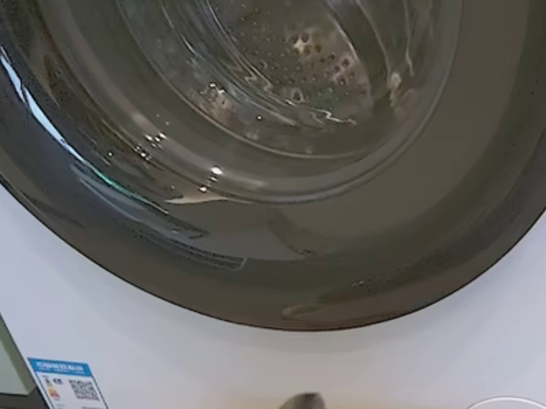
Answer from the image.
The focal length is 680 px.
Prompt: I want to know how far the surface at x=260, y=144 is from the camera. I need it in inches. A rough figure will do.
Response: Around 22in.

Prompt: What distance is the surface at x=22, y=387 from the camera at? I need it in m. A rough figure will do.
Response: The depth is 0.79m.

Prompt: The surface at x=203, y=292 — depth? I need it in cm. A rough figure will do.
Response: Close to 58cm.

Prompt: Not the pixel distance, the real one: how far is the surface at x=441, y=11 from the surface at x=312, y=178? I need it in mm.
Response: approx 158mm

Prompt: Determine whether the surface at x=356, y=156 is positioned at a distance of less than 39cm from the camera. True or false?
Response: False.

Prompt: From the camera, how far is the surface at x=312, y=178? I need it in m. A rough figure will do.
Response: Looks like 0.54m.

